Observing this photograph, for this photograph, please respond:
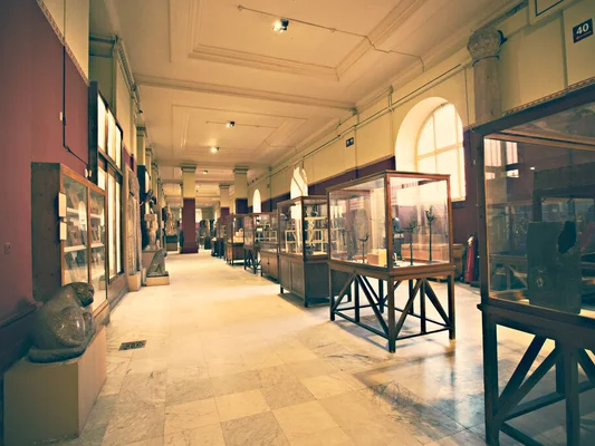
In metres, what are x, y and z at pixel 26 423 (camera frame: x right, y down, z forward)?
(-1.68, 1.24, 2.07)

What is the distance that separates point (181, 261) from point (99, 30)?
10521 mm

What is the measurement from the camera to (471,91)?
6.79 metres

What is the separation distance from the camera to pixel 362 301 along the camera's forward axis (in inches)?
232

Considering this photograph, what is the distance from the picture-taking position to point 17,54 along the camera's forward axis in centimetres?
232

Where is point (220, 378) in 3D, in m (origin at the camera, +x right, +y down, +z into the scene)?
(-0.70, 1.41, 3.04)

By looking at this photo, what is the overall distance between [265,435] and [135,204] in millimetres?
7721

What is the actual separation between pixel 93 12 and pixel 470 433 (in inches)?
299

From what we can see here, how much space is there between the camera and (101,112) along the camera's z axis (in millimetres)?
4859

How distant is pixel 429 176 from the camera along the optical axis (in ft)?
12.7

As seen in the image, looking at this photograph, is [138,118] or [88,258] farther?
[138,118]

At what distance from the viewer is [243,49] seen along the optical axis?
7.49m

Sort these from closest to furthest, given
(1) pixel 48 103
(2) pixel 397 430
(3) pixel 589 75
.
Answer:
(2) pixel 397 430, (1) pixel 48 103, (3) pixel 589 75

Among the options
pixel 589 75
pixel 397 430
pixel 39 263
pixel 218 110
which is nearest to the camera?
pixel 397 430

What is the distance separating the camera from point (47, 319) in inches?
89.3

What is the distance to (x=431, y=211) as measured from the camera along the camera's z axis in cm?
447

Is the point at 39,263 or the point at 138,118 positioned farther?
the point at 138,118

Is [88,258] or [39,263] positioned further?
[88,258]

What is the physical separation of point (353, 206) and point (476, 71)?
389 centimetres

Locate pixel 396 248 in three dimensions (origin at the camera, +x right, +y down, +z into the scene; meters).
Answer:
(1.24, 0.31, 4.19)

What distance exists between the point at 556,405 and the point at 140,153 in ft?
40.5

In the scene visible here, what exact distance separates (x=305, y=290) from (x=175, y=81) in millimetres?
6725

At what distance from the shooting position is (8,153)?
2.19 meters
